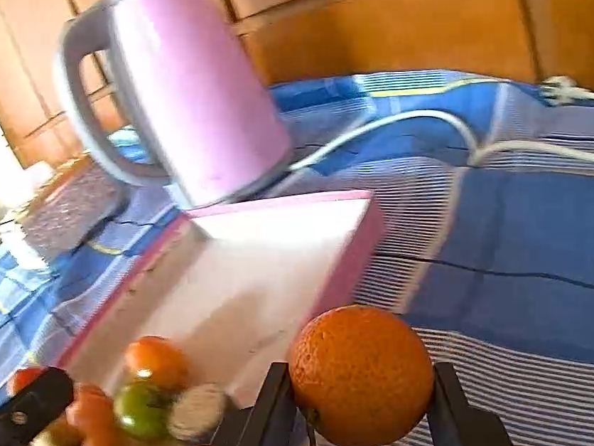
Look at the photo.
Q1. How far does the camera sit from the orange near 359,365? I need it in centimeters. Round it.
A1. About 10 centimeters.

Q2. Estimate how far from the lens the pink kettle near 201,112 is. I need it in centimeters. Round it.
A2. About 36 centimeters.

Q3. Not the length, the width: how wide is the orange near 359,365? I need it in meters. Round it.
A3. About 0.03 meters.

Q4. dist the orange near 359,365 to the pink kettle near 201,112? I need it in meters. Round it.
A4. About 0.34 meters.

